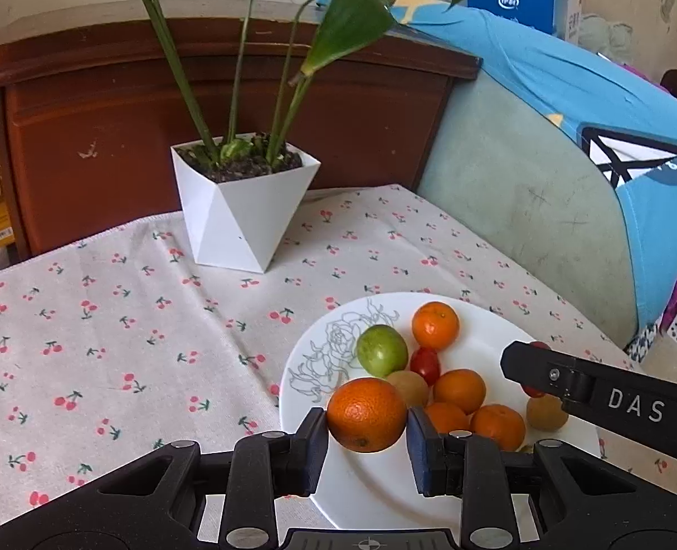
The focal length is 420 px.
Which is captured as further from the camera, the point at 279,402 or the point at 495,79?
the point at 495,79

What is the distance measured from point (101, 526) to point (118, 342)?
0.682 ft

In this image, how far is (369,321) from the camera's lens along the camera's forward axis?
277 mm

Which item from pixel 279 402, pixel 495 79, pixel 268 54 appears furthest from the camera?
pixel 495 79

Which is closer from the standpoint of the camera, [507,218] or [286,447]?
[286,447]

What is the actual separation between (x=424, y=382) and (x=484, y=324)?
9.5cm

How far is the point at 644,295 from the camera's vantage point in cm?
33.0

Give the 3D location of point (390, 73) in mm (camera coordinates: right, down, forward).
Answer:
(48, -203, 382)

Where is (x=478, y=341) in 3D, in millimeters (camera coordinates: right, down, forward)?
(101, 48, 286)

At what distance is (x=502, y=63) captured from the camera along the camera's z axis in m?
0.40

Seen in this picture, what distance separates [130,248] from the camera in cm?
31.2

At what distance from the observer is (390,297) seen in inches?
11.66

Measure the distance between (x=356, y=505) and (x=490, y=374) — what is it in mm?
140

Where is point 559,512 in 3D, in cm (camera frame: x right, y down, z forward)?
(4.1, 4.4, 6.1)

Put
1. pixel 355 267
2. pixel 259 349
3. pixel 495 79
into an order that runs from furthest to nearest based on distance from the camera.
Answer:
pixel 495 79 → pixel 355 267 → pixel 259 349

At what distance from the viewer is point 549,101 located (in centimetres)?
36.4

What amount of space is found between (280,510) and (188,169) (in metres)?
0.22

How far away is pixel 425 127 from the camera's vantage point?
1.533 ft

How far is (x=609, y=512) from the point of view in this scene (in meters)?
0.05

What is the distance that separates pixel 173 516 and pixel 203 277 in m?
0.26

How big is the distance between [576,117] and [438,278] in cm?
22.2

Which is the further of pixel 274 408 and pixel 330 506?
pixel 274 408

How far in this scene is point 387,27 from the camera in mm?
119
